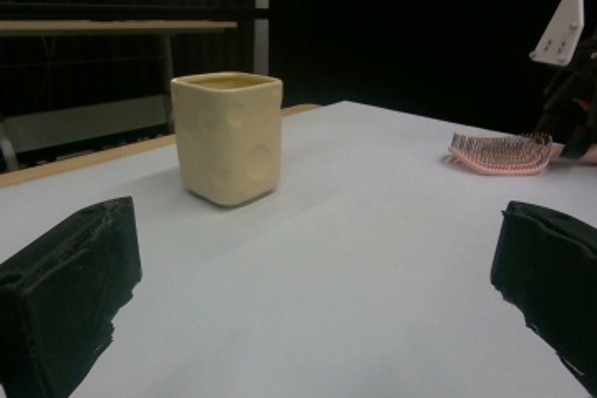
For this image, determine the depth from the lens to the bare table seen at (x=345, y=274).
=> About 25.9 cm
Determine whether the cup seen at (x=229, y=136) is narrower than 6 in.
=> Yes
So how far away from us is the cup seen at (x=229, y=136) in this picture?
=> About 30.1 cm
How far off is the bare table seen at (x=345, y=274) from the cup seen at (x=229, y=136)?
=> About 14.5 cm
